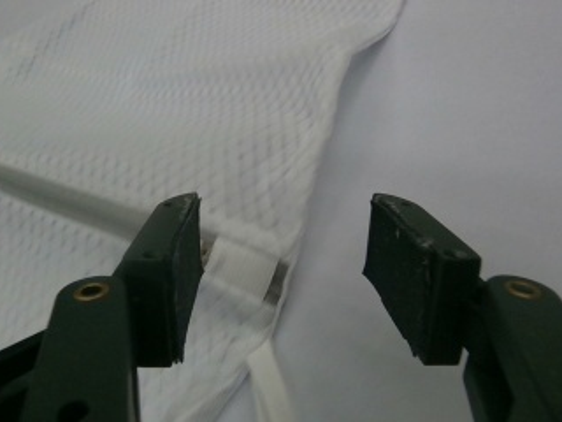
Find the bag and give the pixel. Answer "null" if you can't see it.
(155,113)
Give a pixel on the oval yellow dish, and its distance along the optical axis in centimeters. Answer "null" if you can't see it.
null
